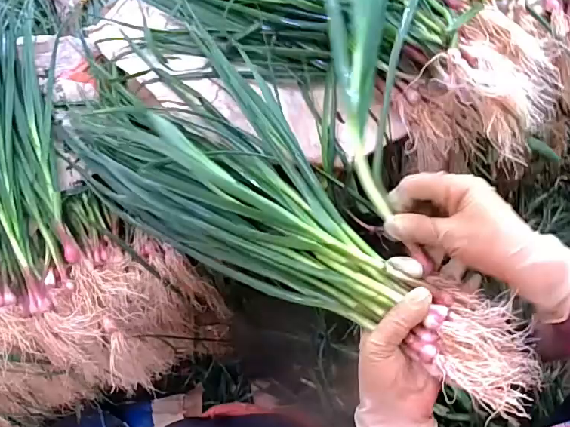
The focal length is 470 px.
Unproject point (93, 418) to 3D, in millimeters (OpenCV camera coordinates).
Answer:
(-328, 322, 665)

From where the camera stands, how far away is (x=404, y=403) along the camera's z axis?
1.111 feet

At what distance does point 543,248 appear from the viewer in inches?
12.17

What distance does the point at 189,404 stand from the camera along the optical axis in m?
0.702

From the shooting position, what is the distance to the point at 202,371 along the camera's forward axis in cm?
73.1

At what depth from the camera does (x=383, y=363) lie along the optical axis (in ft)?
1.106

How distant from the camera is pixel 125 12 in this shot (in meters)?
0.607

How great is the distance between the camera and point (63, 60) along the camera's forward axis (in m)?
0.653

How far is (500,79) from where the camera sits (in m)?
0.375

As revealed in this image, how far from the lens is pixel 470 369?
30.9cm
